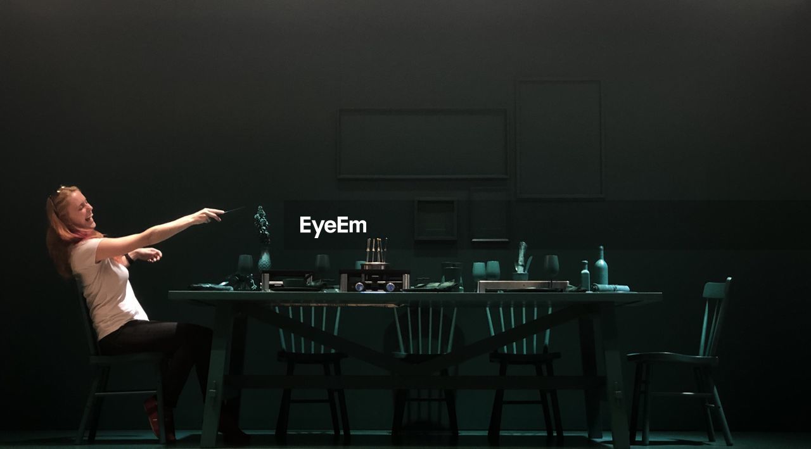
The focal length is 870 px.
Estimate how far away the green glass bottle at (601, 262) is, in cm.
512.1
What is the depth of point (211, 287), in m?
4.33
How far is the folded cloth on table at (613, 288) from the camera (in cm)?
466.8
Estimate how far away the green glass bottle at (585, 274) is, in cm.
484.8
